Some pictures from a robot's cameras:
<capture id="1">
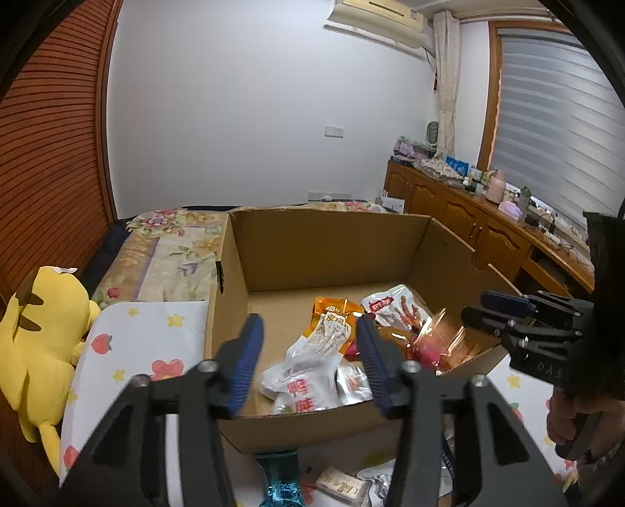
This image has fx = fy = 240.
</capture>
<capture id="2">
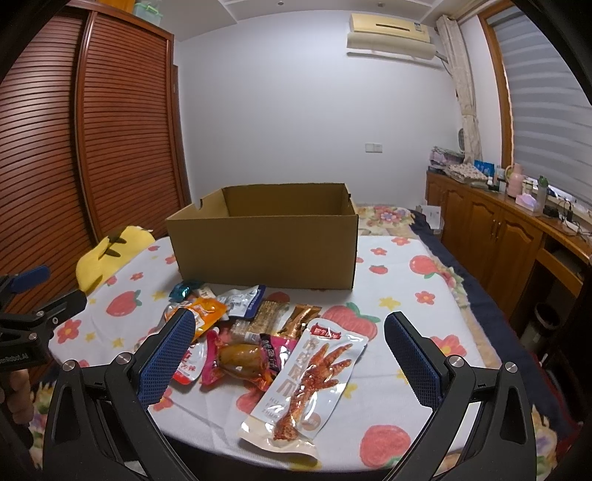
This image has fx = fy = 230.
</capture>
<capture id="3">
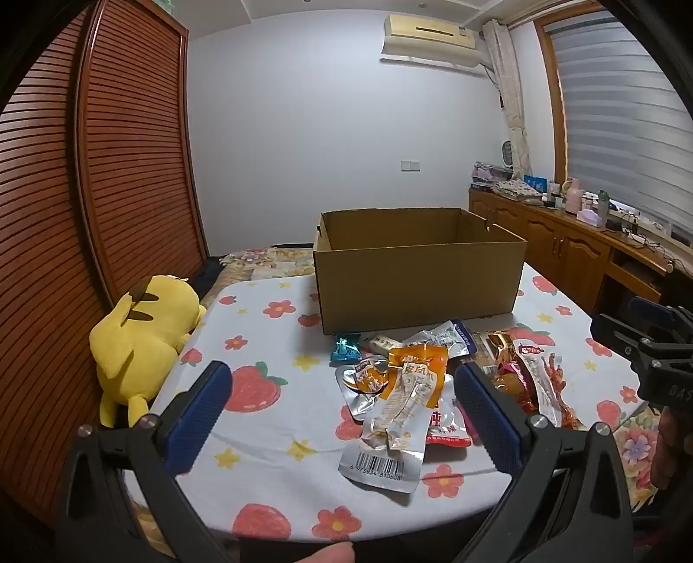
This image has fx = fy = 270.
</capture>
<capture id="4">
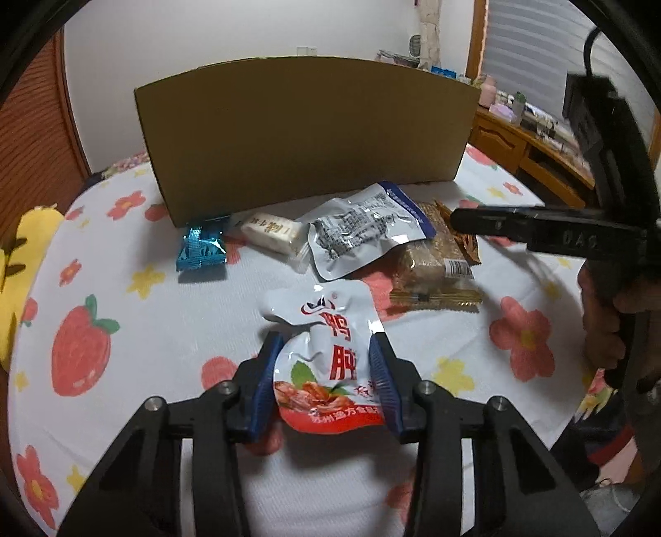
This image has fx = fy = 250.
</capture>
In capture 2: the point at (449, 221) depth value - 159.5cm
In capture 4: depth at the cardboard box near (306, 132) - 16.6cm
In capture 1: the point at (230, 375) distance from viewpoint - 6.7cm
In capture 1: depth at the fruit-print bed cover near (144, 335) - 24.0cm
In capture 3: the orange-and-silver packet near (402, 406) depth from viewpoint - 21.2cm
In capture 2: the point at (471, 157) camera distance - 140.9cm
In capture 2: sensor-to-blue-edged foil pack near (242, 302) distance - 29.2cm
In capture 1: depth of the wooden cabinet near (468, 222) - 130.7cm
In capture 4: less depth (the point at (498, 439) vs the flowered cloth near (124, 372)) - the point at (498, 439)
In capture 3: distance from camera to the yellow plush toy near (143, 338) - 50.2cm
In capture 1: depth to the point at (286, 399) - 19.3cm
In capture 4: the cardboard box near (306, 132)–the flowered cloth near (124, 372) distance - 20.1cm
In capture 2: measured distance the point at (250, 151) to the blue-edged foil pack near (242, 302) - 210.0cm
